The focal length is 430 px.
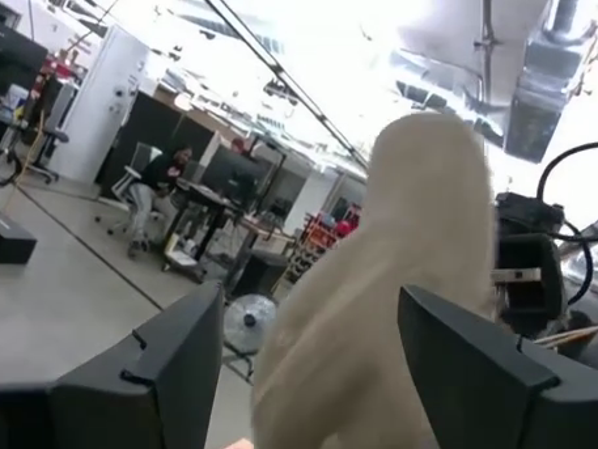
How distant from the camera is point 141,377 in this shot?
0.192 ft

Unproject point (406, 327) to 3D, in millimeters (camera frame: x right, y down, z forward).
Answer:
(25, 24, 100)

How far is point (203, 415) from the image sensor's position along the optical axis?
85mm

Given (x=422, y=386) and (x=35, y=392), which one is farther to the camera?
(x=422, y=386)

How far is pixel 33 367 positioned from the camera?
207.1cm

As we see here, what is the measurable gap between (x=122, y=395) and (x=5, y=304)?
118.98 inches

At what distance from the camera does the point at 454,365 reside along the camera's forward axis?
0.264 feet

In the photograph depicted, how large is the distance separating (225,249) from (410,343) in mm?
4059

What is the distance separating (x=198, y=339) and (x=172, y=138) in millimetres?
4432

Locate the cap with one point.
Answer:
[381,289]

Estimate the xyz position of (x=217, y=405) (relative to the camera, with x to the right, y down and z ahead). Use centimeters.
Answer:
(-50.7, 112.1, 259.1)

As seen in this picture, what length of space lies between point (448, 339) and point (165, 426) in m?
0.05

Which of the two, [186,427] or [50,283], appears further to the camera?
[50,283]

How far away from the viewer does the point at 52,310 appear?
2673 millimetres

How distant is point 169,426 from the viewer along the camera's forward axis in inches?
2.54

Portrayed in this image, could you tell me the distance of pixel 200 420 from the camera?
83mm

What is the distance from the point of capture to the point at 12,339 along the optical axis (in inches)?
86.49

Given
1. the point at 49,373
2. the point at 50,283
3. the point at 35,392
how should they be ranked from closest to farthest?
the point at 35,392 → the point at 49,373 → the point at 50,283
